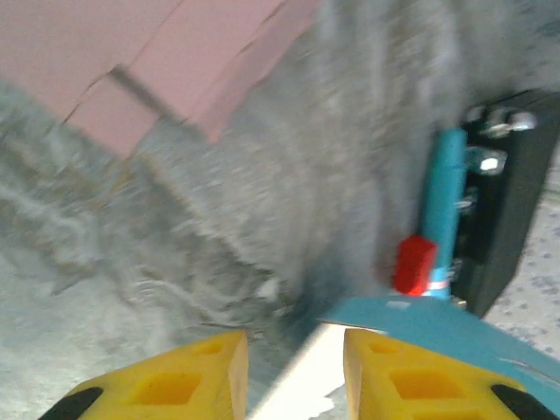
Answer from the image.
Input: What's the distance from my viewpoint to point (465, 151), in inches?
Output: About 15.7 in
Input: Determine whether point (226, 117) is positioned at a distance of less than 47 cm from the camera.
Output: Yes
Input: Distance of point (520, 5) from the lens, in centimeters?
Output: About 42.5 cm
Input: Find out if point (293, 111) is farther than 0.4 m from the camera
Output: No
